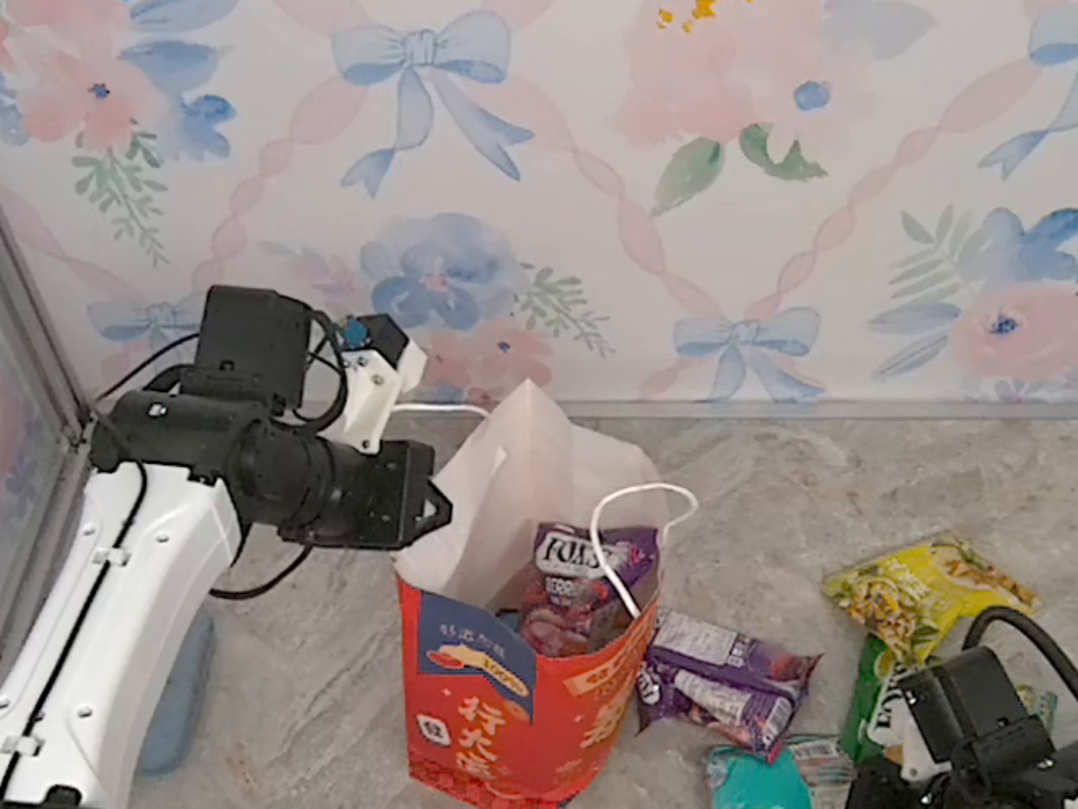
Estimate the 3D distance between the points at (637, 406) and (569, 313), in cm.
13.9
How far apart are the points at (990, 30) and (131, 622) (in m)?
0.813
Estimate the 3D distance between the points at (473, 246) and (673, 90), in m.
0.234
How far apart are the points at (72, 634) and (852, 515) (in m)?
0.803
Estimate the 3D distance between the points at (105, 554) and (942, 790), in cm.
53.5
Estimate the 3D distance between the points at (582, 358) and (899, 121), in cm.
37.5
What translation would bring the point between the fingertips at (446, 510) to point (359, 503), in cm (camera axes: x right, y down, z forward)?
-4.1, -0.2, -10.8
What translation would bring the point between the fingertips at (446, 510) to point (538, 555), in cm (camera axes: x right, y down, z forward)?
5.9, 3.3, 10.5
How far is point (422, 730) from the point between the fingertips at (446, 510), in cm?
16.9
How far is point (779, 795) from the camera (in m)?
0.928
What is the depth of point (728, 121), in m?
1.024
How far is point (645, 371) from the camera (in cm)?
124.2
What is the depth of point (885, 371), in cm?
124.4
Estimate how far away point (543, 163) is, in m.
1.058
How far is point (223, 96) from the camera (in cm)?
100.9
